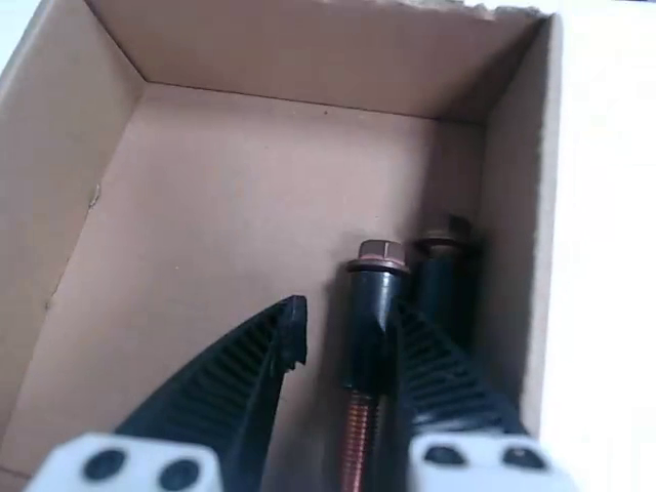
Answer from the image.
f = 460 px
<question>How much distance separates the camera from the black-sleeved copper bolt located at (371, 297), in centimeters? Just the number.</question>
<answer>13.7</answer>
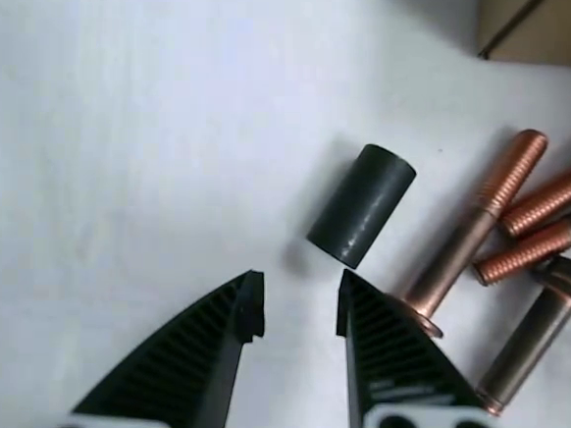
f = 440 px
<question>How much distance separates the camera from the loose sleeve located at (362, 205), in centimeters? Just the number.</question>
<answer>13.0</answer>
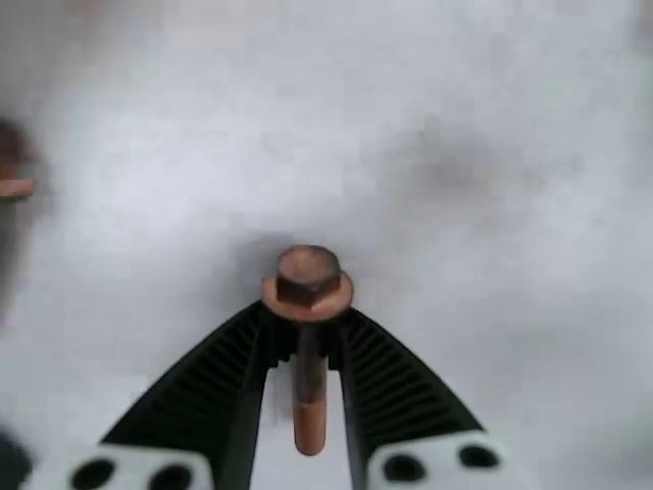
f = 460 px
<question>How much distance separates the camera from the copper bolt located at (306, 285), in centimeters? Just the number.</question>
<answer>11.4</answer>
